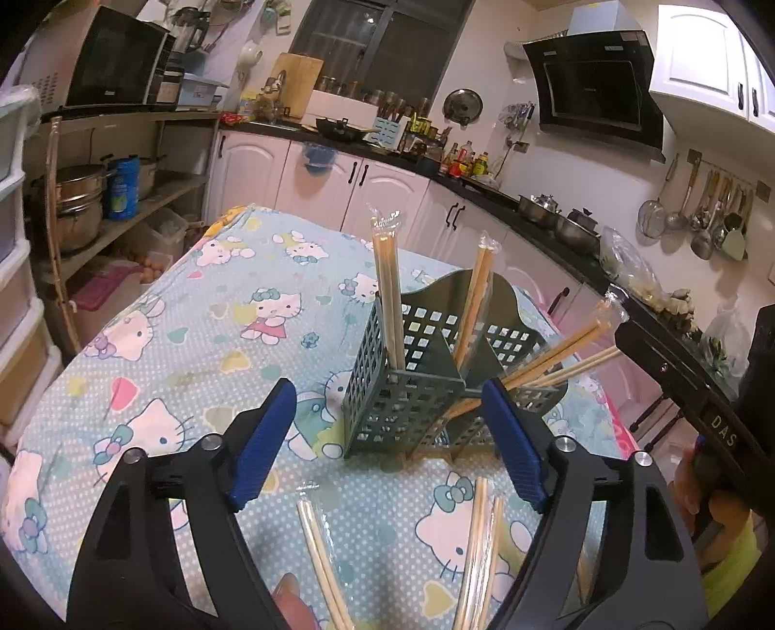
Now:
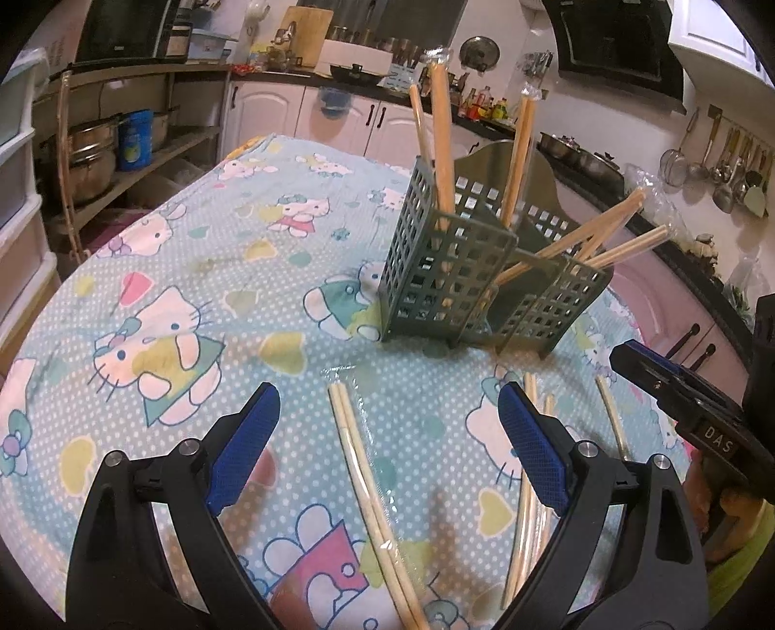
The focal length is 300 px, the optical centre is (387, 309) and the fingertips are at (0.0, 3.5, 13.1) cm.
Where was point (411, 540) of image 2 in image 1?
[365, 620]
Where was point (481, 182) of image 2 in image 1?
[440, 311]
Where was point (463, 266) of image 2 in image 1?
[414, 406]
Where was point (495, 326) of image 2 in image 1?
[452, 437]
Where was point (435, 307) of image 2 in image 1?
[390, 433]
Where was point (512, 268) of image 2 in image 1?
[462, 401]
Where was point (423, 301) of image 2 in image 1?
[379, 429]
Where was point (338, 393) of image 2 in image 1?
[305, 509]
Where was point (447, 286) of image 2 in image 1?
[400, 419]
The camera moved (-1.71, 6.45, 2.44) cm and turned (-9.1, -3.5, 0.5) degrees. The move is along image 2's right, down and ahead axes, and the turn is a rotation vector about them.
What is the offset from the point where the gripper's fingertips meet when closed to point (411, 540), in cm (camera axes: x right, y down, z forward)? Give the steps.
Match in image 1: (365, 620)
Lens distortion: too large to triangulate
Estimated depth ≈ 12.1 cm
Right of the camera ≈ 1.3 cm
Down from the camera ≈ 12.1 cm
Offset = (right, down, depth) − fingertips = (1.3, 12.1, 12.1) − (0.0, 3.5, 13.1) = (1.3, 8.6, -1.0) cm
Between the fingers? no
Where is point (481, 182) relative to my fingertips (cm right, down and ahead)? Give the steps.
Match in image 1: (440, 311)
Lens distortion: too large to triangulate
Estimated depth ≈ 21.9 cm
Right of the camera ≈ 7.6 cm
Down from the camera ≈ -10.3 cm
Offset = (right, down, depth) − fingertips = (7.6, -10.3, 21.9) − (0.0, 3.5, 13.1) = (7.6, -13.8, 8.8) cm
Between the fingers? no
